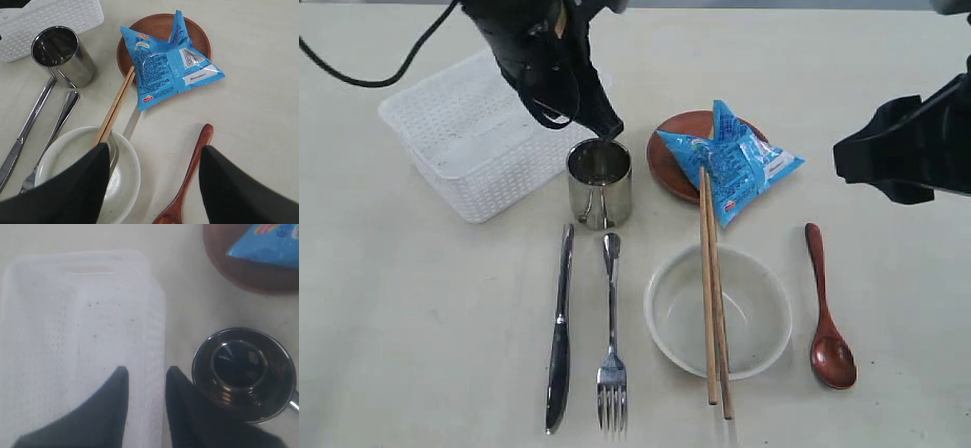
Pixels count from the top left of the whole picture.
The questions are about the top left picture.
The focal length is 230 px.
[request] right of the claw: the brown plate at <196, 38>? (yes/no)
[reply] Yes
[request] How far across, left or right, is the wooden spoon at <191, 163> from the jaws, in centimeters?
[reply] Right 5.9 cm
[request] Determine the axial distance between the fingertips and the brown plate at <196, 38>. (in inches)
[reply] Roughly 11.5 in
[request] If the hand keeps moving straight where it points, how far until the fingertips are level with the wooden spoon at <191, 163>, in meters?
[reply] Roughly 0.169 m
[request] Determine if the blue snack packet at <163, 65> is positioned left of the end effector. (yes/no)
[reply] No
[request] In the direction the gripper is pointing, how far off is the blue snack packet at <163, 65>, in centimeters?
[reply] Roughly 21.0 cm
